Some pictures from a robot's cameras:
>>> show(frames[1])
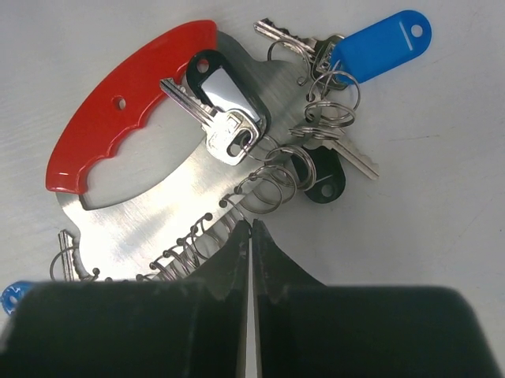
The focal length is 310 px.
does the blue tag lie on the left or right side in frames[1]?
Right
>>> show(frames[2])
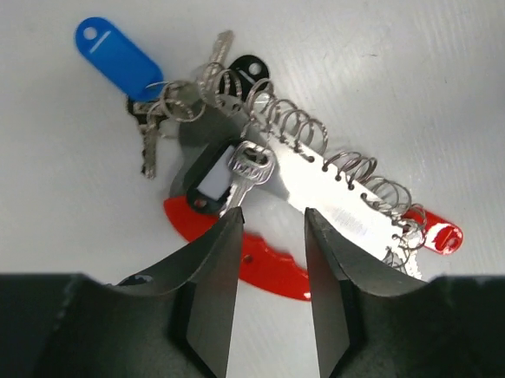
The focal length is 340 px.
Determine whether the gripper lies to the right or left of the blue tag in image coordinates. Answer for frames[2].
Right
